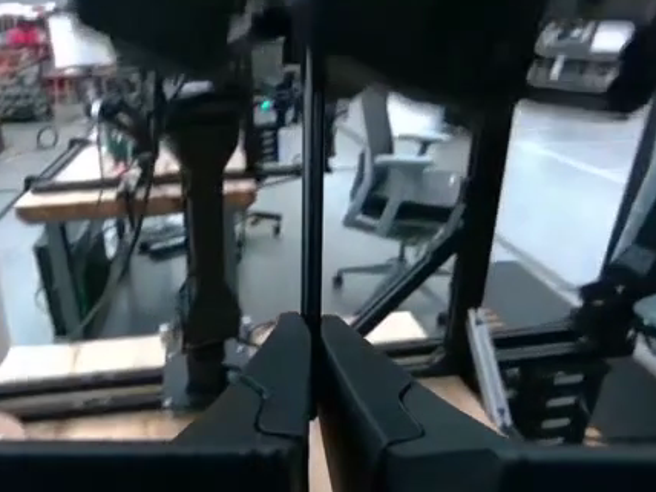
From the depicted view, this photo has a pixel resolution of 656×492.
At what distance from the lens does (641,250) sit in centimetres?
71.8

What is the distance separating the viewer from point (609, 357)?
0.78 metres

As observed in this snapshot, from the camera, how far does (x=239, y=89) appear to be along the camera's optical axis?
1.639ft

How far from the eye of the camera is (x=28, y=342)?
2.24 metres

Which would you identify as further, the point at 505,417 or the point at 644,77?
the point at 505,417

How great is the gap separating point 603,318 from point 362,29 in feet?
2.55

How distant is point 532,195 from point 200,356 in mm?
3701

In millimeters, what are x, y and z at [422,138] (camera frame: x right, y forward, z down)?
(459, 2569, -534)

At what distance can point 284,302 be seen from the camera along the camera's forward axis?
8.721 ft

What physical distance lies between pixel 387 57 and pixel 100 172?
1.91 metres

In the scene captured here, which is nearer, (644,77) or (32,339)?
(644,77)

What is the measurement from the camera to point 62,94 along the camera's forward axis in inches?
199.96

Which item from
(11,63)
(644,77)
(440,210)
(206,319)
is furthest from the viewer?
(11,63)

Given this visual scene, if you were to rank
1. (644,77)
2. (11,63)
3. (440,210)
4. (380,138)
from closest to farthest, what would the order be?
(644,77) < (440,210) < (380,138) < (11,63)

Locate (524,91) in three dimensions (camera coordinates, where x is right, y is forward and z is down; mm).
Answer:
(52, 141, -41)

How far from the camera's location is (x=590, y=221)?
3447mm

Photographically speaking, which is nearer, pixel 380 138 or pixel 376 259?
pixel 380 138

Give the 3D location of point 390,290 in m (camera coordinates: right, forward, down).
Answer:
(0.085, 0.719, 0.063)

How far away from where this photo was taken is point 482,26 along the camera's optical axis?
0.12 m

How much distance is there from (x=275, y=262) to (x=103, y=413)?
8.097 ft

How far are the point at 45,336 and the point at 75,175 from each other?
0.99m

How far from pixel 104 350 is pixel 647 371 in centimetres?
199.9

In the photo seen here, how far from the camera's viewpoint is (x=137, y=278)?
268.0cm
